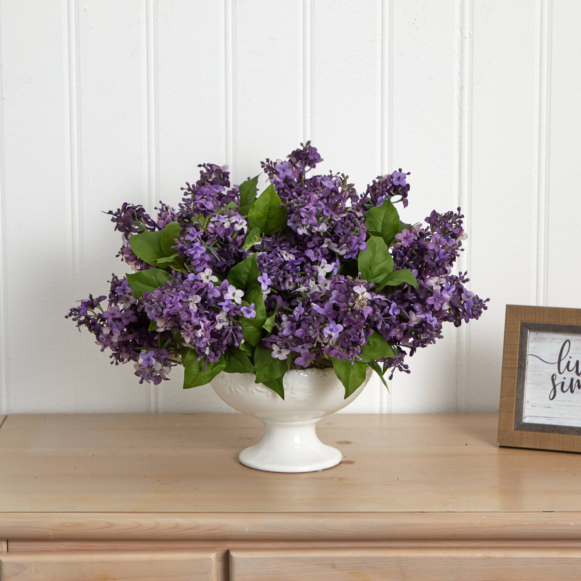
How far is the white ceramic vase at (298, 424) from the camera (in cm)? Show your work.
Opposite edges: (211, 382), (371, 376)
Real span ≈ 17.6 cm
Span in the image = sqrt((371 - 211)^2 + (382 - 376)^2) = 160 px
Focal length ≈ 1390 px
Depth = focal length * real span / span in the image = 1390 * 17.6 / 160 = 152.9 cm
